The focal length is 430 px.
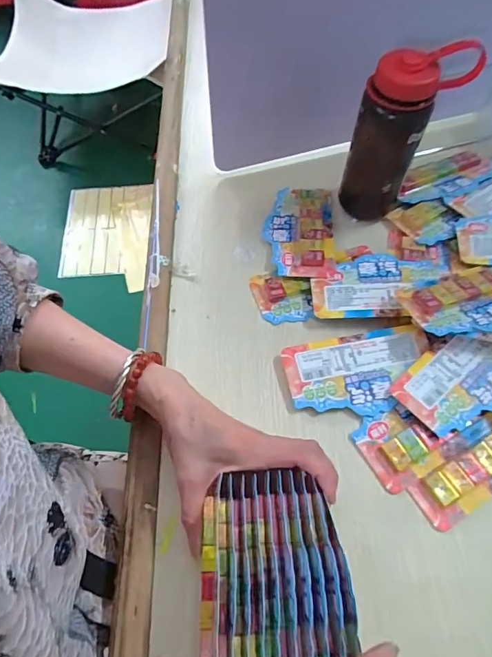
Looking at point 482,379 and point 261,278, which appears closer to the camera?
point 482,379

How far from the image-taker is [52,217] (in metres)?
1.438

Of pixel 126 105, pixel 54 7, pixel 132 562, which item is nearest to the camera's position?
pixel 132 562

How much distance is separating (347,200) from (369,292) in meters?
0.125

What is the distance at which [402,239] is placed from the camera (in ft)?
1.610

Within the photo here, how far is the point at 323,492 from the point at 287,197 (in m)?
0.346

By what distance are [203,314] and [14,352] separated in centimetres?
18.0

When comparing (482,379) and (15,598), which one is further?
(482,379)

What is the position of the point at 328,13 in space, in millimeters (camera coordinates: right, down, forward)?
(71, -271, 376)

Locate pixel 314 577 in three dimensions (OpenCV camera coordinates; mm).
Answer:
(45, 165, 286)

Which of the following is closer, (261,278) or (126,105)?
(261,278)

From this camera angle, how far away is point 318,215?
497mm

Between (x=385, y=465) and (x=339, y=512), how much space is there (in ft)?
0.187

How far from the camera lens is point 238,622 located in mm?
294

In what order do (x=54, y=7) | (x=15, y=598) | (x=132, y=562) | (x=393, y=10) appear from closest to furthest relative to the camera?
1. (x=15, y=598)
2. (x=132, y=562)
3. (x=393, y=10)
4. (x=54, y=7)

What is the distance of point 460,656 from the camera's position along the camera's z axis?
1.070ft

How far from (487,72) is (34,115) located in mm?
1544

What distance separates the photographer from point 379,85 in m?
0.395

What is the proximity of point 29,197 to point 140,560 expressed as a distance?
1407 mm

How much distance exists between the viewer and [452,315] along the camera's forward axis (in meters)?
0.411

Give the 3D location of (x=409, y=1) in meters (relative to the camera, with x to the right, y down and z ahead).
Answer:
(0.142, -0.284, 0.379)

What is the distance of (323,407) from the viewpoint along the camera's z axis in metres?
0.400

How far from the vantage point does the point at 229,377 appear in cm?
41.7
